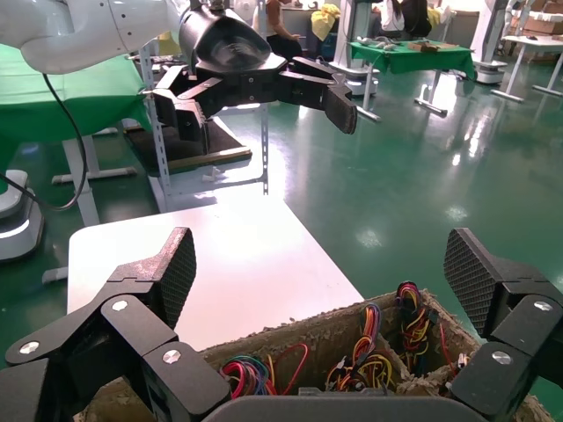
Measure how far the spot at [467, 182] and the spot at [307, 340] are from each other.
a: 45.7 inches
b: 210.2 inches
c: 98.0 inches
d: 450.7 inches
c
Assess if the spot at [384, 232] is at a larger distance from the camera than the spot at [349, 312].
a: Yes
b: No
a
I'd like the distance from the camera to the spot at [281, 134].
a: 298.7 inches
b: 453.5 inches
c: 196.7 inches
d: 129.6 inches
d
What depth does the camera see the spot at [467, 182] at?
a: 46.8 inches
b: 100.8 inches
b
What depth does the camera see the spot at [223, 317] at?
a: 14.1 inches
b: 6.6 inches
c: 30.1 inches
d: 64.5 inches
c
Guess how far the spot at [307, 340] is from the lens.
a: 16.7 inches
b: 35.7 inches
a
